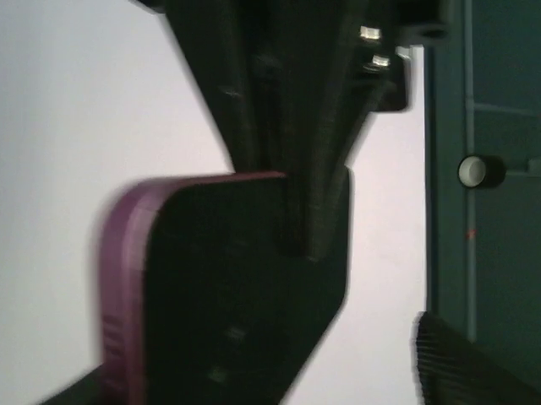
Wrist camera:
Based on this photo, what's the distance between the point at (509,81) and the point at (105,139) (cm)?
244.1cm
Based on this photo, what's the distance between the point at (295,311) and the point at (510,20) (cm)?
277.8cm
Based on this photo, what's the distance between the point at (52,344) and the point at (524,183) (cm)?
238.0cm
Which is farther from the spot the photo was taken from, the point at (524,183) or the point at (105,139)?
the point at (524,183)
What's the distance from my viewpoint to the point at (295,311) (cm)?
10.6cm
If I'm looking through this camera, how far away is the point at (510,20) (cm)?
214.5cm
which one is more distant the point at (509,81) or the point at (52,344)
the point at (509,81)
